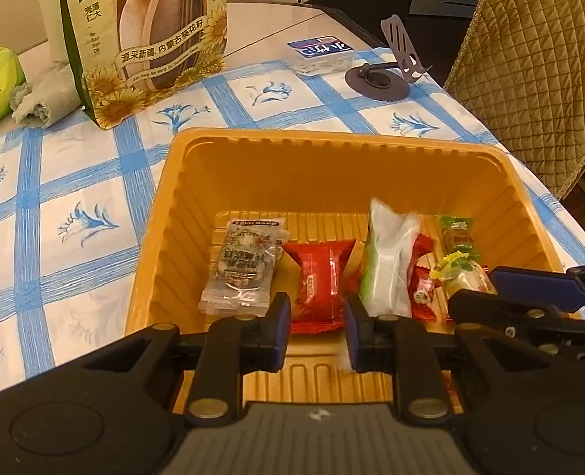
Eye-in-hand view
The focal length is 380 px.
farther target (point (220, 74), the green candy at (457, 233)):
point (220, 74)
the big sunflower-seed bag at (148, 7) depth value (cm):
30.1
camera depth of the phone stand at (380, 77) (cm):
45.1
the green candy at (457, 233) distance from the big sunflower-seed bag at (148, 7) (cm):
35.9
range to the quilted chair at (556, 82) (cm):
57.7
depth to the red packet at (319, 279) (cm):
22.9
